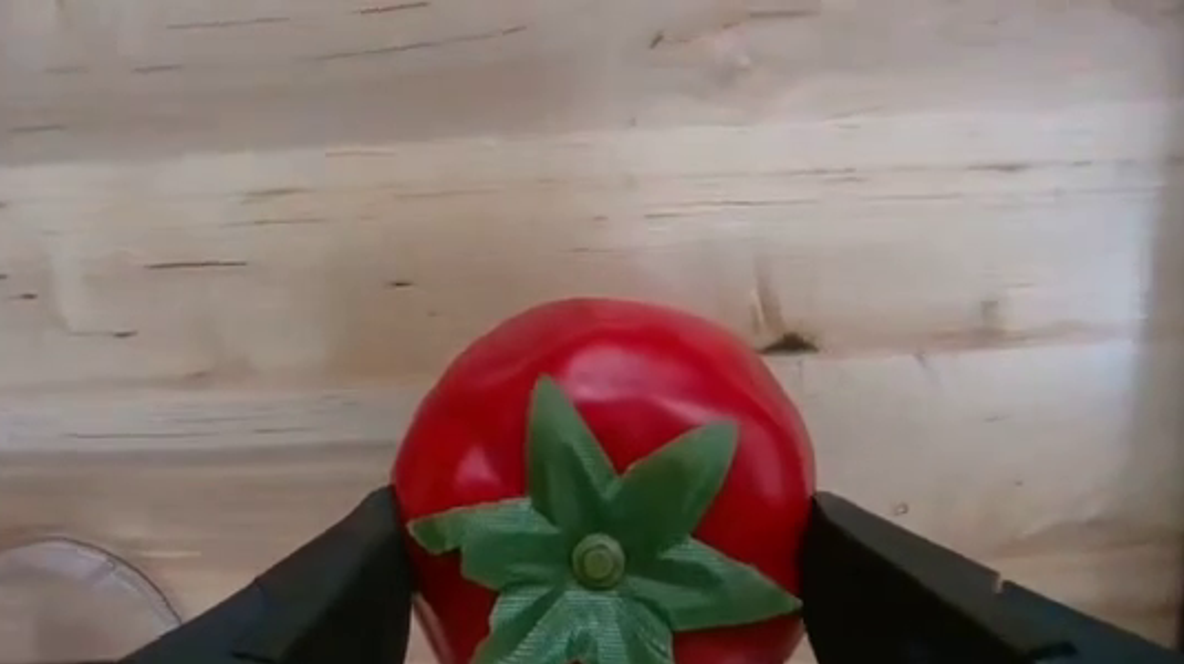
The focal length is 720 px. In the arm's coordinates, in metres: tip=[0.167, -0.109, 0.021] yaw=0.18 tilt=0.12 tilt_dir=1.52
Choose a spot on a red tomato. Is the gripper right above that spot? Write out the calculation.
Red tomato: pixel (603, 532)
Going straight down, the gripper lands at: (620, 524)
Gap right in the image ≈ -0.004 m
Gap up in the image ≈ 0.007 m
Image right, in the arm's axes = (cos(yaw), sin(yaw)) = (cos(0.18), sin(0.18)) = (0.984, 0.179)
Image up, in the arm's axes = (-sin(yaw), cos(yaw)) = (-0.179, 0.984)
Move = gap right × image right + gap up × image up = -0.004 × (0.984, 0.179) + 0.007 × (-0.179, 0.984) = (-0.005, 0.006) m
Target = tip + move = (0.167, -0.109) + (-0.005, 0.006) = (0.162, -0.103) m
Distance to move = √((-0.005)² + 0.006²) = 0.008 m
Lined up (within 0.02 m)? 0.008 < 0.02, so yes
